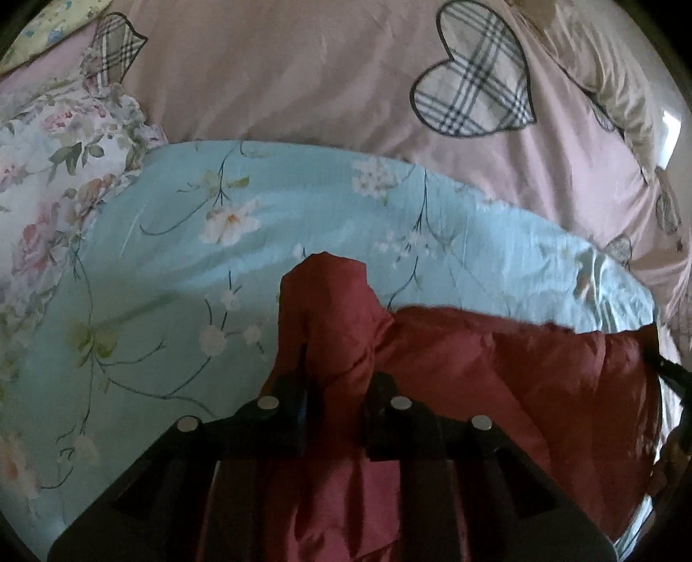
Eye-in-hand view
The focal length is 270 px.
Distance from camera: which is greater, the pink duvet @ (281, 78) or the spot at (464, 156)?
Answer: the spot at (464, 156)
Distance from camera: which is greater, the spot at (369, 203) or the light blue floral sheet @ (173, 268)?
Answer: the spot at (369, 203)
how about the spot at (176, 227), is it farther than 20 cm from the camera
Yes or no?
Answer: yes
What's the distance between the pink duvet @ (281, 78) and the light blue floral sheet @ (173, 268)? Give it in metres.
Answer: 0.256 m
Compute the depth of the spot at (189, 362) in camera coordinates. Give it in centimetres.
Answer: 19.6 cm
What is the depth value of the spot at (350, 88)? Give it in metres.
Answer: 0.257 m
